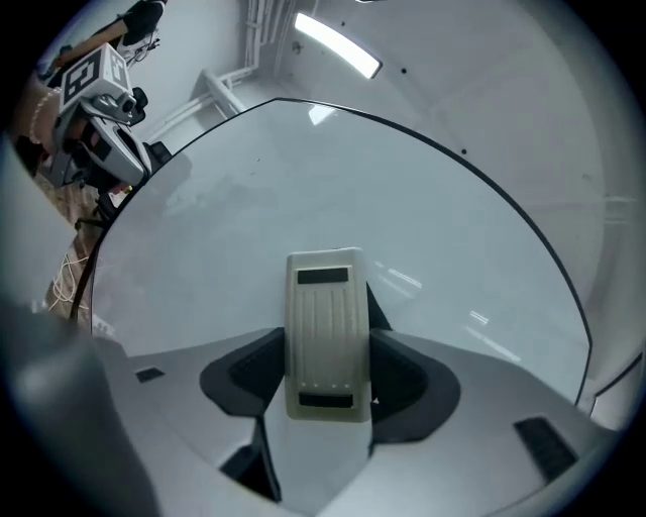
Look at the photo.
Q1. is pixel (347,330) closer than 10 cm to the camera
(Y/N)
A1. Y.

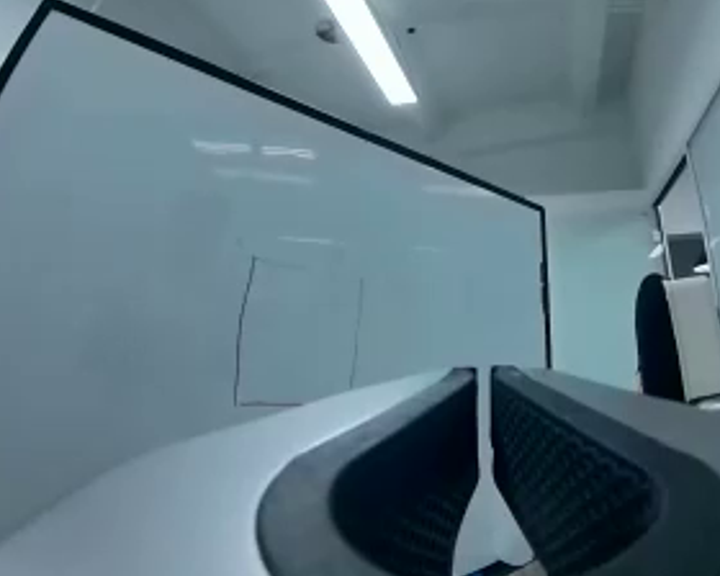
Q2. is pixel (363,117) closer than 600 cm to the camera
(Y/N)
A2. Y.

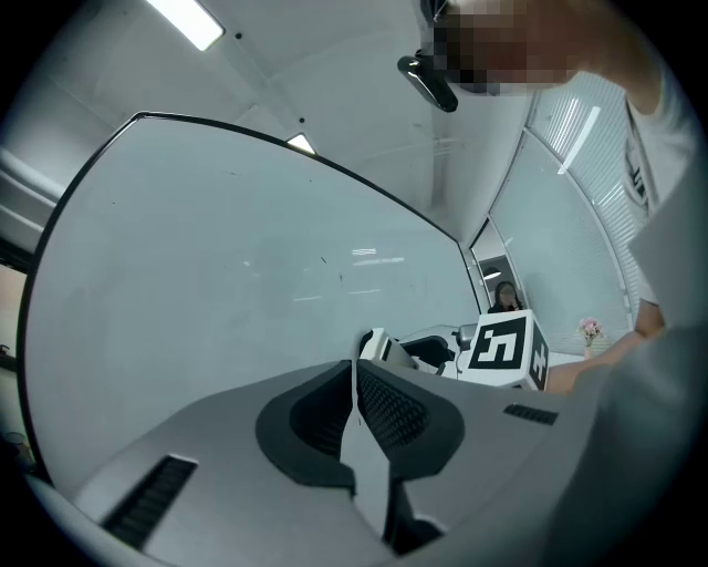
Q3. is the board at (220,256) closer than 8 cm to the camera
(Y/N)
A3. N.

